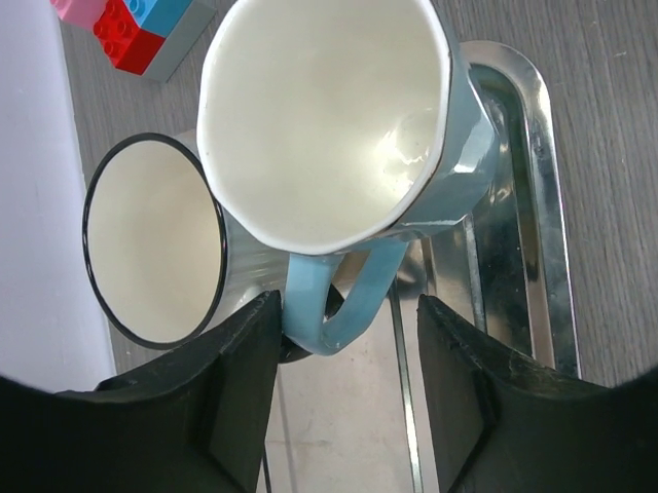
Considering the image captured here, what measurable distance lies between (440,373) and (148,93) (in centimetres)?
30.5

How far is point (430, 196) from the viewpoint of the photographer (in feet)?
0.372

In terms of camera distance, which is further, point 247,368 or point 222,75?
point 222,75

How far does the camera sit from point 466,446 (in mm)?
82

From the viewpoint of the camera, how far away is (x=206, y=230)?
0.601ft

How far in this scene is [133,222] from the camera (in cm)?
21.0

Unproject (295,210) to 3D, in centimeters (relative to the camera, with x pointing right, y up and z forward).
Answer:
(-0.9, 1.1, 13.1)

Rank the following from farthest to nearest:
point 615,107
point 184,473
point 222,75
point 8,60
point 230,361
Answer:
point 8,60, point 615,107, point 222,75, point 230,361, point 184,473

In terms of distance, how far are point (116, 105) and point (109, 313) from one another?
0.682 feet

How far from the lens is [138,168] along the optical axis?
201 millimetres

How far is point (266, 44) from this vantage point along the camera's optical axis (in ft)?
0.429

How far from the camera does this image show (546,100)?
7.23 inches

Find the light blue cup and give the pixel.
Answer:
[331,114]

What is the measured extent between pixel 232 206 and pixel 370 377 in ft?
0.489

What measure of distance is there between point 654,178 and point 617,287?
0.047 m

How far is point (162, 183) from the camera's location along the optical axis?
0.203 meters

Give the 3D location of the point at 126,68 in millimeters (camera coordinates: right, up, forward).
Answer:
(-128, 114, 290)

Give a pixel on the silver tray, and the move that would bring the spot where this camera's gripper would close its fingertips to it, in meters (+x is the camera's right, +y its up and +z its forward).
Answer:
(537, 205), offset (0.085, 0.037, 0.041)

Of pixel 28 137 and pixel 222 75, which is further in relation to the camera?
pixel 28 137
